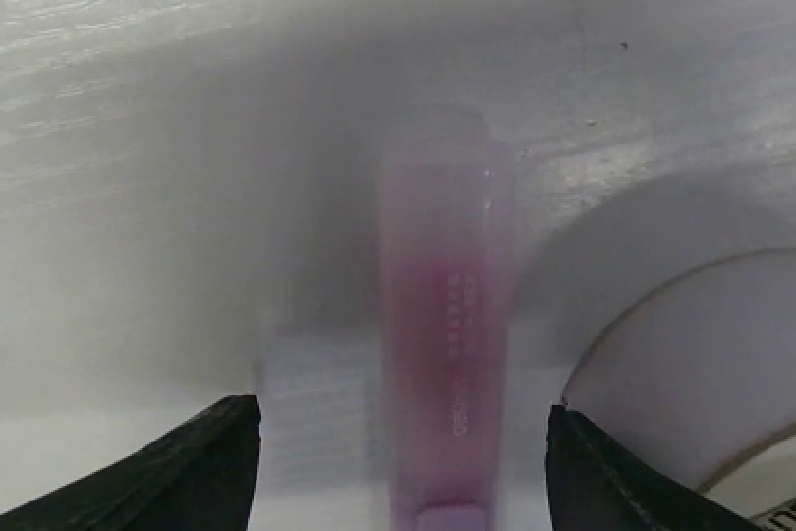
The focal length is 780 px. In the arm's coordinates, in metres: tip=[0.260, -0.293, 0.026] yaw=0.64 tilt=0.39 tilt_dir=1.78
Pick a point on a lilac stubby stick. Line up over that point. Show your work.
Lilac stubby stick: at (445, 406)
Going straight down, the gripper lands at: (393, 402)
Gap right in the picture ≈ 0.011 m
Gap up in the picture ≈ -0.001 m
Picture right, in the arm's axes = (cos(yaw), sin(yaw)) = (cos(0.64), sin(0.64)) = (0.802, 0.597)
Picture up, in the arm's axes = (-sin(yaw), cos(yaw)) = (-0.597, 0.802)
Move = gap right × picture right + gap up × picture up = 0.011 × (0.802, 0.597) + (-0.001) × (-0.597, 0.802) = (0.009, 0.006) m
New position = tip + move = (0.260, -0.293) + (0.009, 0.006) = (0.269, -0.287) m
Distance to move = √(0.009² + 0.006²) = 0.011 m
Already lined up (within 0.02 m)? 0.011 < 0.02, so yes
